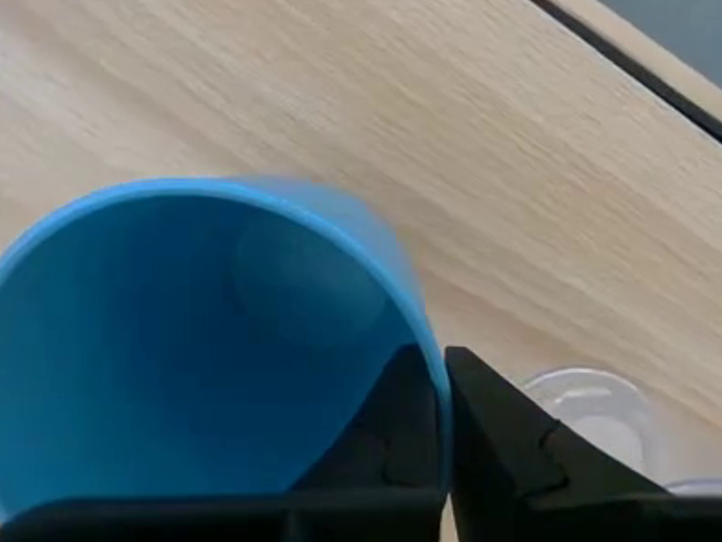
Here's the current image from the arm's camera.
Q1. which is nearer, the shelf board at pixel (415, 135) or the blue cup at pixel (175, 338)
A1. Pretty sure it's the blue cup.

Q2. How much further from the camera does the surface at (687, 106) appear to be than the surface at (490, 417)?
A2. About 9.8 inches.

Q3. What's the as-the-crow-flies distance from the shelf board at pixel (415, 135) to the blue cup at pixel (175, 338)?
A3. 3.9 inches

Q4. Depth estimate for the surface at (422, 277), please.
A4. The camera is 8.0 inches from the surface at (422, 277).

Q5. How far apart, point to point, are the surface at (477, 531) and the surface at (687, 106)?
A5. Roughly 12.8 inches.

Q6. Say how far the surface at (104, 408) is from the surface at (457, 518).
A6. Around 2.9 inches, point to point.

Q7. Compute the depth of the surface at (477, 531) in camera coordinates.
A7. 3.1 inches.

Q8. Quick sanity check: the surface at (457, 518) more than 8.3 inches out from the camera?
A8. no

